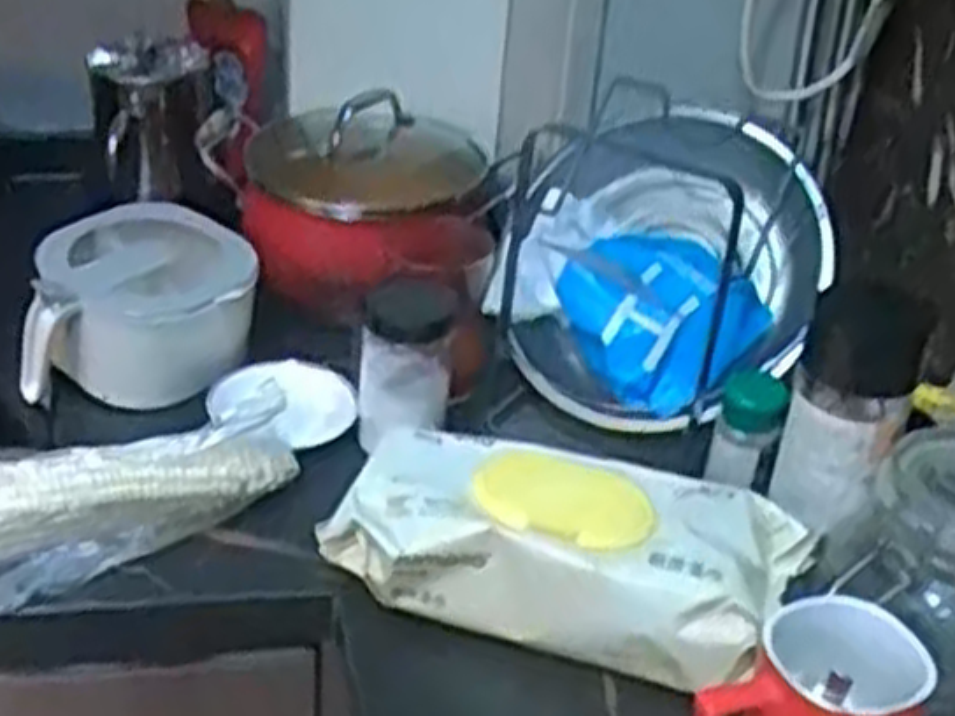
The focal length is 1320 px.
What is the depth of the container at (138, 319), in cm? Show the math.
Opposite edges: (26, 310), (254, 308)
True size: about 16.0 cm
Size in the image = sqrt((254 - 26)^2 + (310 - 308)^2) = 228 px
Distance = focal length * true size / size in the image = 1320 * 16.0 / 228 = 92.6 cm
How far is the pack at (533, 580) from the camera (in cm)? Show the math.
Opposite edges: (350, 485), (776, 608)
True size: about 24.3 cm
Size in the image = sqrt((776 - 350)^2 + (608 - 485)^2) = 443 px
Distance = focal length * true size / size in the image = 1320 * 24.3 / 443 = 72.4 cm
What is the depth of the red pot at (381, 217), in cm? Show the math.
Opposite edges: (239, 202), (481, 202)
True size: about 17.9 cm
Size in the image = 481 - 239 = 242 px
Distance = focal length * true size / size in the image = 1320 * 17.9 / 242 = 97.6 cm
